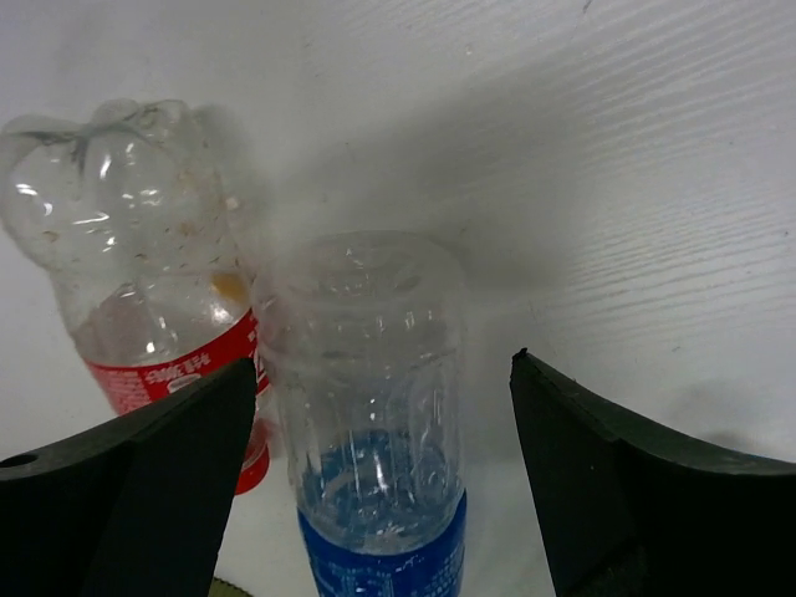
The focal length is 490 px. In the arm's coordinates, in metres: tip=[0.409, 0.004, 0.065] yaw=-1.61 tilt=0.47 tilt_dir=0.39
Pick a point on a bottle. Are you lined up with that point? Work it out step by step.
Bottle: pixel (112, 202)
Where the gripper would land: (408, 308)
Offset right in the picture ≈ -0.070 m
Offset up in the picture ≈ 0.050 m
Picture right, in the arm's axes = (cos(yaw), sin(yaw)) = (cos(-1.61), sin(-1.61)) = (-0.039, -0.999)
Picture up, in the arm's axes = (-sin(yaw), cos(yaw)) = (0.999, -0.039)
Move = offset right × picture right + offset up × picture up = -0.070 × (-0.039, -0.999) + 0.050 × (0.999, -0.039) = (0.053, 0.068) m
Goal = tip + move = (0.409, 0.004) + (0.053, 0.068) = (0.462, 0.072) m
Length of the move = √(0.053² + 0.068²) = 0.086 m
Lined up (within 0.02 m)? 0.086 ≥ 0.02, so no
